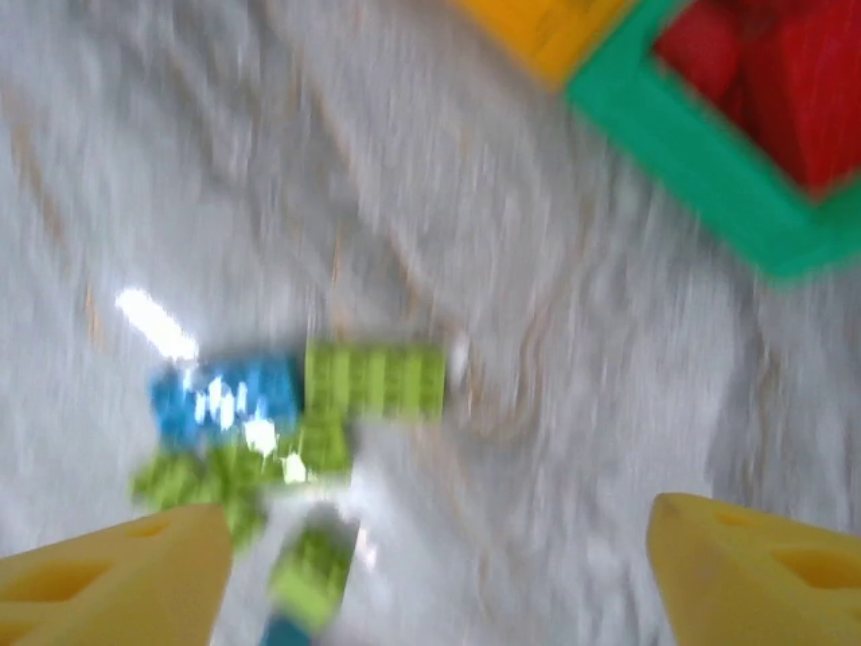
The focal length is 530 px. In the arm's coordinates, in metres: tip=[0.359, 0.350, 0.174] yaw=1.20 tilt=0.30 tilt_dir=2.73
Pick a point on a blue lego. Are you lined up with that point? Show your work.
Blue lego: pixel (217, 403)
Where the gripper would land: (431, 354)
Gap right in the picture ≈ -0.096 m
Gap up in the picture ≈ -0.018 m
Picture right, in the arm's axes = (cos(yaw), sin(yaw)) = (cos(1.20), sin(1.20)) = (0.362, 0.932)
Picture up, in the arm's axes = (-sin(yaw), cos(yaw)) = (-0.932, 0.362)
Move = gap right × picture right + gap up × picture up = -0.096 × (0.362, 0.932) + (-0.018) × (-0.932, 0.362) = (-0.018, -0.096) m
Goal = tip + move = (0.359, 0.350) + (-0.018, -0.096) = (0.341, 0.254) m
Length of the move = √((-0.018)² + (-0.096)²) = 0.098 m
Lined up (within 0.02 m)? 0.098 ≥ 0.02, so no
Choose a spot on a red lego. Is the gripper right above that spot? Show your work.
Red lego: pixel (802, 66)
Where the gripper would land: (431, 354)
Gap right in the picture ≈ 0.127 m
Gap up in the picture ≈ 0.107 m
Picture right, in the arm's axes = (cos(yaw), sin(yaw)) = (cos(1.20), sin(1.20)) = (0.362, 0.932)
Picture up, in the arm's axes = (-sin(yaw), cos(yaw)) = (-0.932, 0.362)
Move = gap right × picture right + gap up × picture up = 0.127 × (0.362, 0.932) + 0.107 × (-0.932, 0.362) = (-0.054, 0.157) m
Goal = tip + move = (0.359, 0.350) + (-0.054, 0.157) = (0.305, 0.507) m
Length of the move = √((-0.054)² + 0.157²) = 0.166 m
Lined up (within 0.02 m)? 0.166 ≥ 0.02, so no
